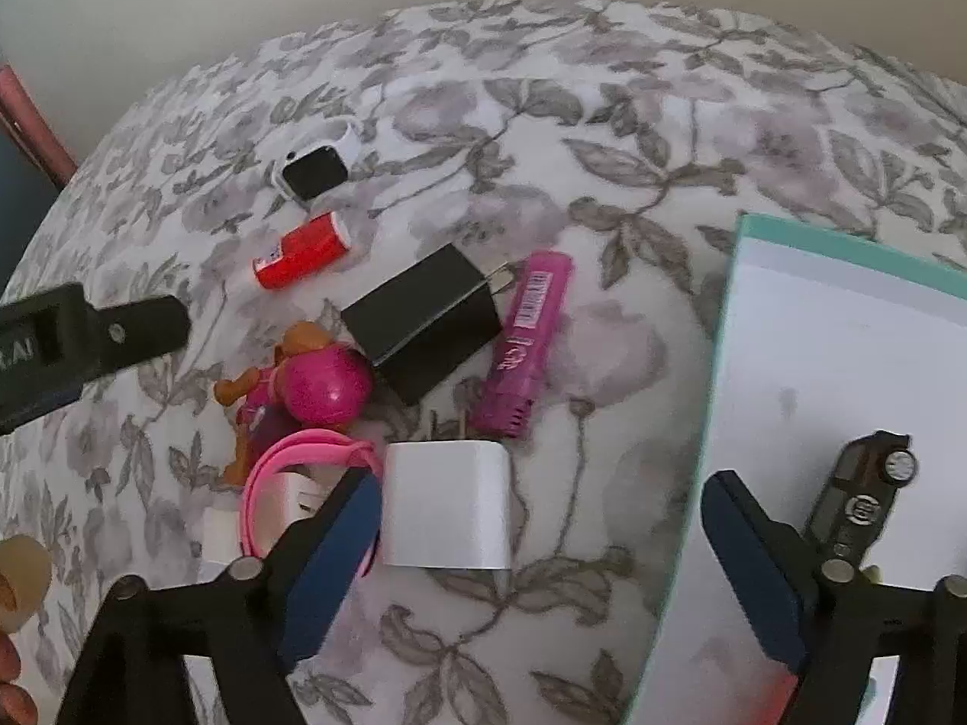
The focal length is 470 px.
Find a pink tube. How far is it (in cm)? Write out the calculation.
Location: (526, 344)
Endpoints: (500, 338), (549, 355)
Apparent size = sqrt((549 - 500)^2 + (355 - 338)^2) = 52 px
True size ≈ 2.0 cm
Depth = focal length * true size / apparent size = 470 * 2.0 / 52 = 18.1 cm
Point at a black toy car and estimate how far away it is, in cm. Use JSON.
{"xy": [862, 485], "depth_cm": 11.8}
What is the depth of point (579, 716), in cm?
12.4
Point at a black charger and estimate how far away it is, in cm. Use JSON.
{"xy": [427, 321], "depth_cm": 15.8}
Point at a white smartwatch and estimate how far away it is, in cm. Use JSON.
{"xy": [316, 169], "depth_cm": 24.3}
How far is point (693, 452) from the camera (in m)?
0.162
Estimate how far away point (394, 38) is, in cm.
35.1
